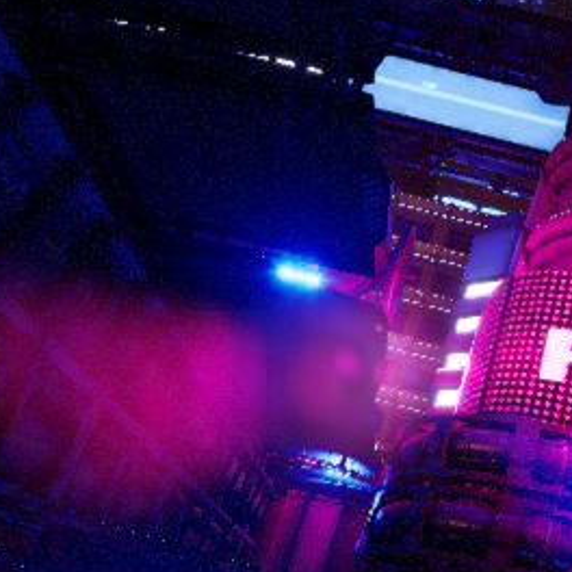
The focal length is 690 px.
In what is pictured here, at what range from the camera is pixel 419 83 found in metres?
39.3

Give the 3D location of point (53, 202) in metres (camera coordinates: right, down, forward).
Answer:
(-3.16, -1.10, 10.92)

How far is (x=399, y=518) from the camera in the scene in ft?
69.6

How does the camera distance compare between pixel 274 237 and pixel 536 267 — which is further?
pixel 536 267

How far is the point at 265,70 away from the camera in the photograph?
8770 mm

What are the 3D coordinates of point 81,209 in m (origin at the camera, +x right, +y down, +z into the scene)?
(-3.20, -1.17, 12.48)

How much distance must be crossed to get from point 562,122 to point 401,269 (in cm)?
1189

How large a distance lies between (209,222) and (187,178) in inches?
43.7

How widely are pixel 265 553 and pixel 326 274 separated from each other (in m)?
13.4

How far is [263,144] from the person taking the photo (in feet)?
32.9

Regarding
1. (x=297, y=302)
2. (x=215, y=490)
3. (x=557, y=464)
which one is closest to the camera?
(x=297, y=302)

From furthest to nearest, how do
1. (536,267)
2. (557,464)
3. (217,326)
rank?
(536,267) > (557,464) > (217,326)

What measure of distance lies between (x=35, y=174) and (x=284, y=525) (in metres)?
24.5

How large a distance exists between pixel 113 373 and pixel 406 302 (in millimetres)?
45341

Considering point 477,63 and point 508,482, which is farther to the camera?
point 477,63

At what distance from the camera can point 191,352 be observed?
54.9 ft

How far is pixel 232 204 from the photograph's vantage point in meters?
11.6

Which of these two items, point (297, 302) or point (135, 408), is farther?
point (135, 408)

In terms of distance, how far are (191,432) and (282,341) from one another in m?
4.74

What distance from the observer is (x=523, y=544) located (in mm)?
18328

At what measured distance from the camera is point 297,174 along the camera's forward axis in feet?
33.7

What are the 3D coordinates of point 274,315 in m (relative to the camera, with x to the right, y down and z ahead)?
(-0.15, 0.67, 14.77)

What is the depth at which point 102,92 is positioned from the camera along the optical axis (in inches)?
401
